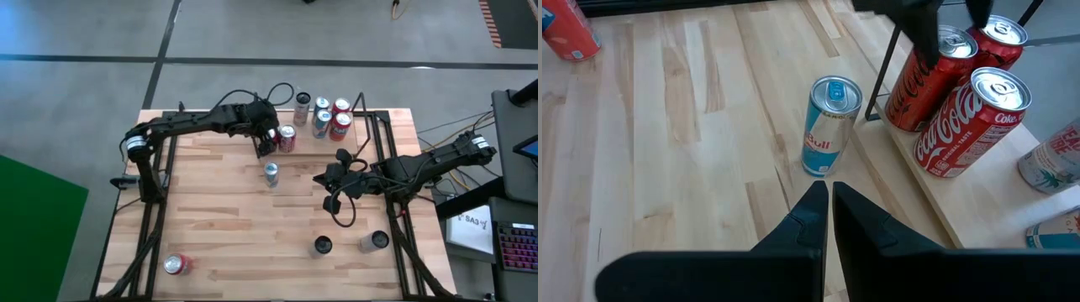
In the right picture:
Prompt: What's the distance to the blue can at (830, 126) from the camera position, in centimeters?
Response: about 27.3 cm

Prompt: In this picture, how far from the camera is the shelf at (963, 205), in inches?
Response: about 12.3 in

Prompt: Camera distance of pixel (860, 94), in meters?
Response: about 0.273 m

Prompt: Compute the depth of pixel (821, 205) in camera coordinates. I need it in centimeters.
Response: about 8.1 cm

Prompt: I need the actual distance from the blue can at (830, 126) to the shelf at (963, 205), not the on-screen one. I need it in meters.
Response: about 0.184 m

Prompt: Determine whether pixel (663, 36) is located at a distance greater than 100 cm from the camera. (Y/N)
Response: N

